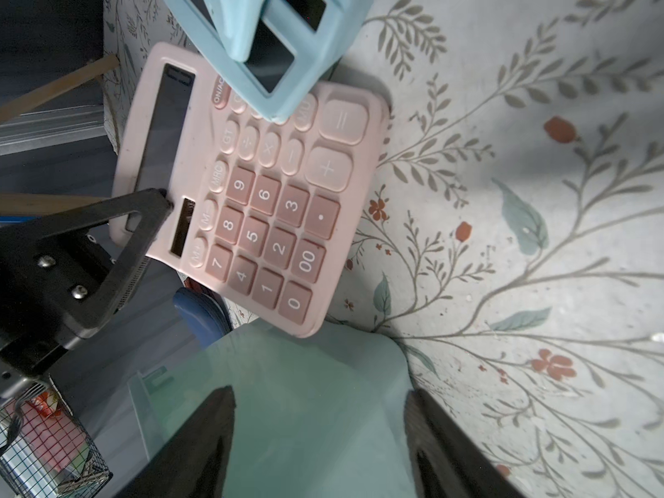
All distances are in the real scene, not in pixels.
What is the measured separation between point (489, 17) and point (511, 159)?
0.046 m

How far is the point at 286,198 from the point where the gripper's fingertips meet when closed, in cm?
9.2

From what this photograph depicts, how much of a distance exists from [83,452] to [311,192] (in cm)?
61.0

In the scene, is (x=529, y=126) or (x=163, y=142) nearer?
(x=529, y=126)

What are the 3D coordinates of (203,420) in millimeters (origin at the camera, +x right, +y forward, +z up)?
(-35, 75, -43)

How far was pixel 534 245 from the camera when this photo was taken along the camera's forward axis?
116 mm

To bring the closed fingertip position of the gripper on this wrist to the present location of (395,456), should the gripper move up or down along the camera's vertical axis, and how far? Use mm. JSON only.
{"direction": "down", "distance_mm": 64}

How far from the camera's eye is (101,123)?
0.573m

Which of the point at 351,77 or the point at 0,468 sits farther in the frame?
the point at 0,468

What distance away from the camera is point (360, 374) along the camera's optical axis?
0.560 feet

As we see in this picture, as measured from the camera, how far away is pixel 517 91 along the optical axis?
0.099 meters

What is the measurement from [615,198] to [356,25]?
113 mm

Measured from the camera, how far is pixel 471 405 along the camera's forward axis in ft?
0.583

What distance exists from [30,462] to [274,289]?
0.558m

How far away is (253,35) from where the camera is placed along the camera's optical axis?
0.108m

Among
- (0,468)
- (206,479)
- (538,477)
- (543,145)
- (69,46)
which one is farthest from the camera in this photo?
(0,468)

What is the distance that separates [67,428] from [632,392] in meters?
0.675

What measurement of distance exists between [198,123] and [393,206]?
0.124 meters

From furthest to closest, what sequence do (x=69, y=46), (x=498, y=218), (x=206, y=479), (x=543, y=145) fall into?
(x=69, y=46), (x=498, y=218), (x=543, y=145), (x=206, y=479)

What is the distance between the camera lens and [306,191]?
143 millimetres

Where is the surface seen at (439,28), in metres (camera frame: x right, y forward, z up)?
(0.041, 0.106, 0.079)

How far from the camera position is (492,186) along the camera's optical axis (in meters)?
0.118

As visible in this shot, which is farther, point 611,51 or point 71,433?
point 71,433

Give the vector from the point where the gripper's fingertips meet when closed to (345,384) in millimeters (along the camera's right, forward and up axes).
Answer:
(10, 70, -25)

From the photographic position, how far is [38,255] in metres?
0.141

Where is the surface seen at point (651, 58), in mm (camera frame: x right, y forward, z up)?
(86, 78, 48)

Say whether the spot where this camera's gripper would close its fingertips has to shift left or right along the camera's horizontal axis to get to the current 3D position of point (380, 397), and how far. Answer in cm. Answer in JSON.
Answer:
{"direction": "right", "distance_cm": 3.1}
